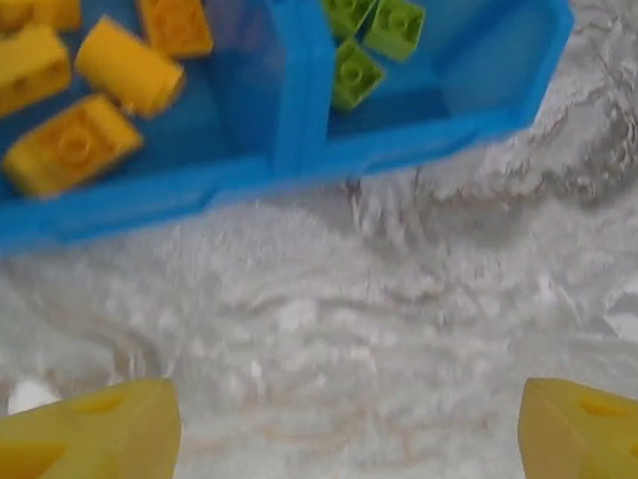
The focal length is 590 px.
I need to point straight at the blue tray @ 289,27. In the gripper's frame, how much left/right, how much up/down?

24 millimeters to the left; 29 millimeters up

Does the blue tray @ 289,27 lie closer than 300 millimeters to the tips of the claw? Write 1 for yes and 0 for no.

1

